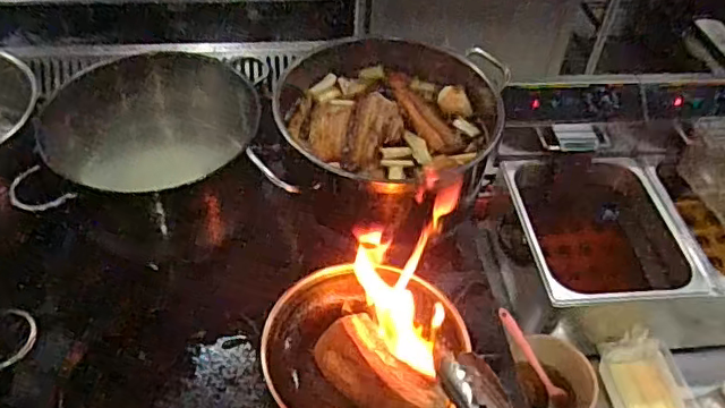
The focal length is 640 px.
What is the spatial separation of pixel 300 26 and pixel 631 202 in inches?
46.04

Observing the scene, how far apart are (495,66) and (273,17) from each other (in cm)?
115.8

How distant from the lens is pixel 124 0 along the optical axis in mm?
1847

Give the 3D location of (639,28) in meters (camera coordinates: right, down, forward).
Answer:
(1.103, -0.697, 2.532)

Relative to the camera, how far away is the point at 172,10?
1.90m

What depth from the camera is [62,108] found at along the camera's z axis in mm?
867

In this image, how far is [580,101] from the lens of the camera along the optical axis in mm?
1147

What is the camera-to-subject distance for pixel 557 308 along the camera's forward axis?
983mm

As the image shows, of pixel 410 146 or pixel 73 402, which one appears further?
pixel 410 146

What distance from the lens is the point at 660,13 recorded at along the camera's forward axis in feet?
8.12

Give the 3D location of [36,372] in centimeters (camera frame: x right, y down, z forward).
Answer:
(-38.7, 20.0, 75.5)

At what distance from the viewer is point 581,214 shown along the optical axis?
116.7cm

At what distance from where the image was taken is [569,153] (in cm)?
113.0

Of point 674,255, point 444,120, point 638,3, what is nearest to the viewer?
point 444,120

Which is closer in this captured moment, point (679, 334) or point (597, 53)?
point (679, 334)

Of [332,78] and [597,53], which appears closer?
[332,78]

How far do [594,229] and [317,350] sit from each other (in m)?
0.62

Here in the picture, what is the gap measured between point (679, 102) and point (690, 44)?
1.50 metres

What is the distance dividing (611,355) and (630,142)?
1.290 ft

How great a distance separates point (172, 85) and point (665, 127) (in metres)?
0.86

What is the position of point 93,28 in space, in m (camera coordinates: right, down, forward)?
(-0.779, -0.507, 1.840)

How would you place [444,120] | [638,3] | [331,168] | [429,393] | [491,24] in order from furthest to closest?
[638,3] → [491,24] → [444,120] → [331,168] → [429,393]

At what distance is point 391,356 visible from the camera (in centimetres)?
71.9
